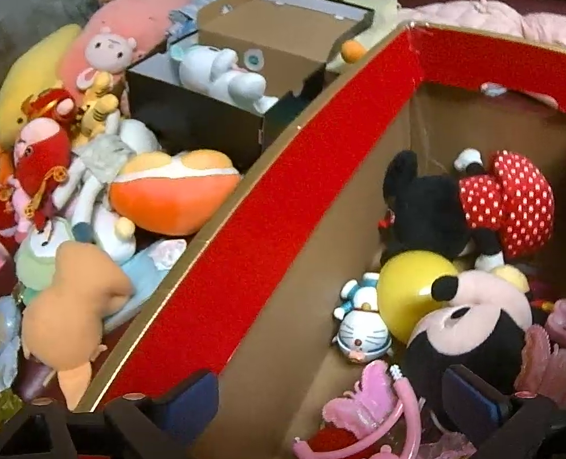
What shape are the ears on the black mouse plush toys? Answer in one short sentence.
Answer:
The ears are round.
how much further back is the spot at column 94, row 81 compared to the small blue cat toy at column 361, row 325
Answer:
Around 0.329 m.
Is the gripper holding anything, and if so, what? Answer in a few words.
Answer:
No, nothing
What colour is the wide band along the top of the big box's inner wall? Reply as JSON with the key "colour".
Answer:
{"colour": "red"}
